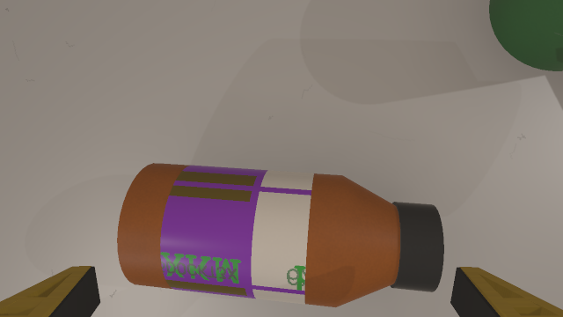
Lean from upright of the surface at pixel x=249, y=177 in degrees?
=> 27
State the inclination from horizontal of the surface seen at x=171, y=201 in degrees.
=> 30
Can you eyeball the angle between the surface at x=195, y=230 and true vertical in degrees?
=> 81
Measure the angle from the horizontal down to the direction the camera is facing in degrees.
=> 82
